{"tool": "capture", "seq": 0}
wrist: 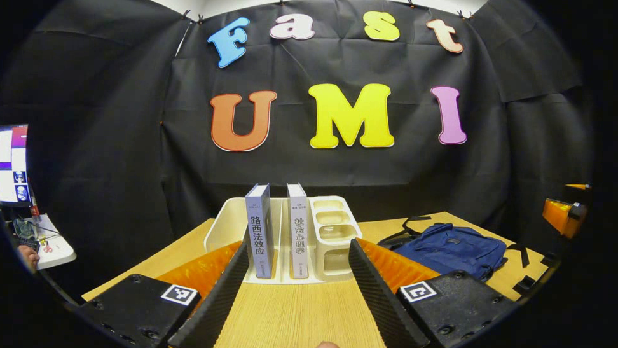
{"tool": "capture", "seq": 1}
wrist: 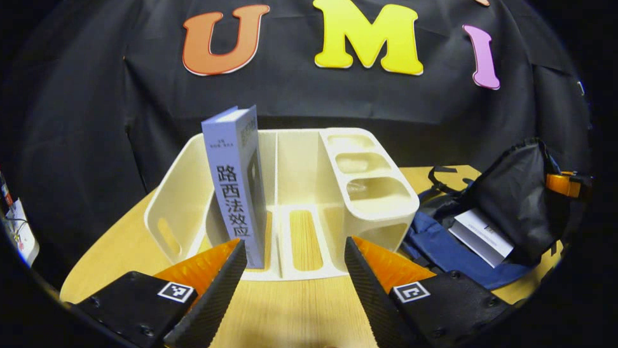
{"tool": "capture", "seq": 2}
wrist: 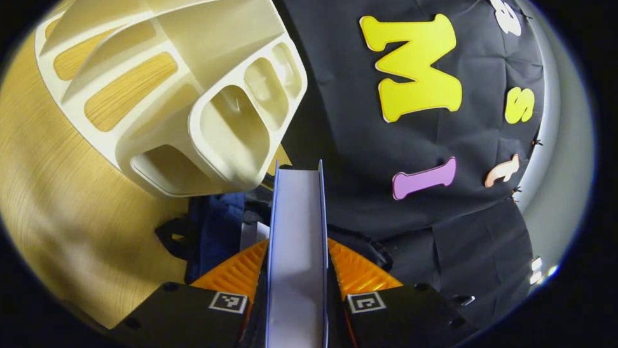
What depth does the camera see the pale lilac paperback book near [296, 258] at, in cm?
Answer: 11.2
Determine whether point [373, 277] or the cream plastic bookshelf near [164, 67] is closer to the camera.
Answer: point [373, 277]
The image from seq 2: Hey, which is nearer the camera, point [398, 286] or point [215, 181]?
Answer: point [398, 286]
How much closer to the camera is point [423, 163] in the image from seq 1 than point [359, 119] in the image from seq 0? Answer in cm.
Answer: 12.2
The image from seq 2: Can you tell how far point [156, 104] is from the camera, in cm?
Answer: 19.8
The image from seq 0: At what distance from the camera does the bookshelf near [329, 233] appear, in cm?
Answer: 45.2
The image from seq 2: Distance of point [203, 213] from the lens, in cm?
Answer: 21.7
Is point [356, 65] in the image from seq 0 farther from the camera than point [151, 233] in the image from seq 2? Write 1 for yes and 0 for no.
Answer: 1
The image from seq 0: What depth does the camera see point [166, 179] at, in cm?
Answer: 76.6
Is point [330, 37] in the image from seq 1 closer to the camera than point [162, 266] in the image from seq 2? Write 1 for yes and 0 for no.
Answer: 0
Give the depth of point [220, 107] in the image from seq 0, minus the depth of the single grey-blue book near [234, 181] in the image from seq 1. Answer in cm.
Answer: 58.5
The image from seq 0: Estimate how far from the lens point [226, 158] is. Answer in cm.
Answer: 77.7
